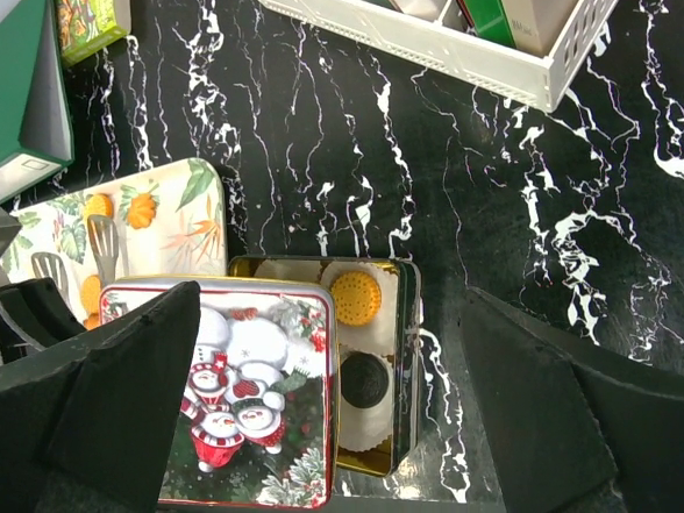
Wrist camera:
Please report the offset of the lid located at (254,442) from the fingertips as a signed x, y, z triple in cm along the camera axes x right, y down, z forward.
(-5.3, 12.6, 17.5)
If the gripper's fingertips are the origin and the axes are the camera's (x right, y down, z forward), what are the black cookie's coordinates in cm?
(3.3, 10.3, 24.7)
